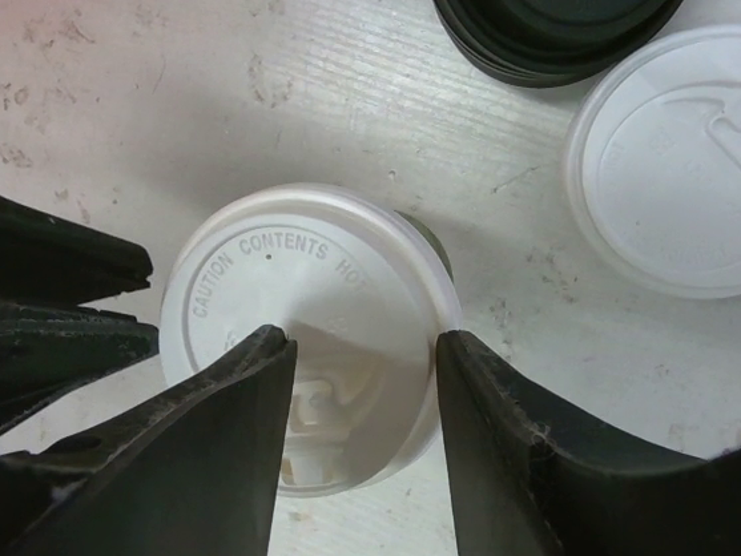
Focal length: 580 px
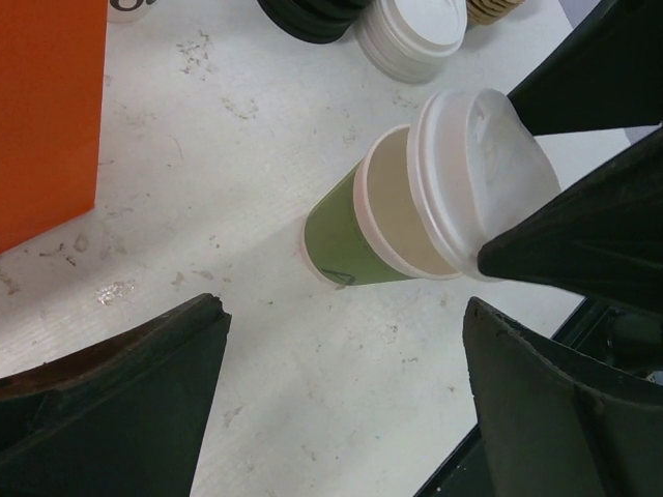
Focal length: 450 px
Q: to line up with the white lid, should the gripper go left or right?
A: right
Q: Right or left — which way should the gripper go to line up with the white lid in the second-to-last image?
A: right
